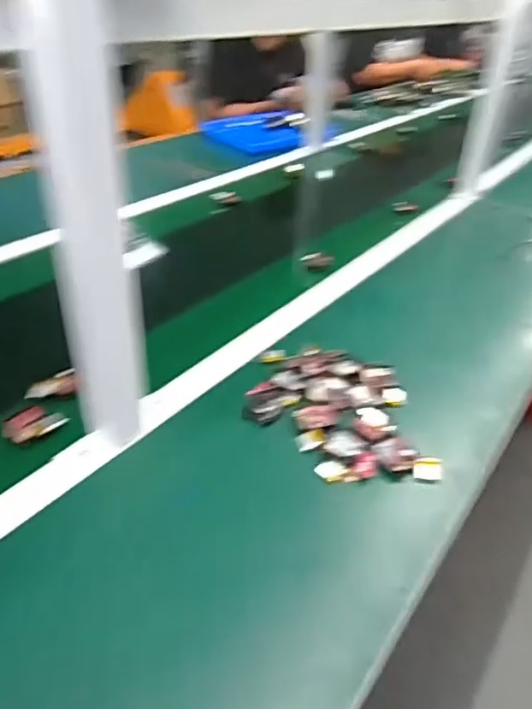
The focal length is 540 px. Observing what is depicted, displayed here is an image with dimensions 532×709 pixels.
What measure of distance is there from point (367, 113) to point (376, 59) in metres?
0.62

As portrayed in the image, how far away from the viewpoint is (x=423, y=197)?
4.112ft

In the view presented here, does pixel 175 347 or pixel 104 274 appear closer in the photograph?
pixel 104 274

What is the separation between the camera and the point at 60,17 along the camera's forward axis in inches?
12.76

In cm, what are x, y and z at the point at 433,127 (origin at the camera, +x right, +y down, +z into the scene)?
(55.6, -75.3, 168.0)

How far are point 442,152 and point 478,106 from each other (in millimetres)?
735

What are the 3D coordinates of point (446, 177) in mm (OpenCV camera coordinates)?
(423, -416, 1196)

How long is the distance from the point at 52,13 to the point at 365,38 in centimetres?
203.2

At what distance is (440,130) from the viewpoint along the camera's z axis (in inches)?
66.61

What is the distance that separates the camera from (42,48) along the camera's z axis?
0.34 m

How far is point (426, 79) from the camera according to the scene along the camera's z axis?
194.4cm

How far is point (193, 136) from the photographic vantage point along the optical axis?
4.618ft

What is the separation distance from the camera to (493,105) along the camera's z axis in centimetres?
102.9

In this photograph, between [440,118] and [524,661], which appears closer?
[524,661]

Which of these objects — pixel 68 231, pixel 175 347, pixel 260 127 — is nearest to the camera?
pixel 68 231

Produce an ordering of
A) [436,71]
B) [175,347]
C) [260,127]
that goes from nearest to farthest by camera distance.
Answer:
[175,347] → [260,127] → [436,71]

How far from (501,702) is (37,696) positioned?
1.00 m

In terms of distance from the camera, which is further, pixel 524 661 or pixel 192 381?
pixel 524 661

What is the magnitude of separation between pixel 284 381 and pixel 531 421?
107.2 centimetres

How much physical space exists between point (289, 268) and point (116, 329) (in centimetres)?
40.6

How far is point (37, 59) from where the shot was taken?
34.4 cm

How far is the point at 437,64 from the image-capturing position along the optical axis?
6.215 feet

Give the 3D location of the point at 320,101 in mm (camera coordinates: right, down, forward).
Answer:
(137, -639, 1289)
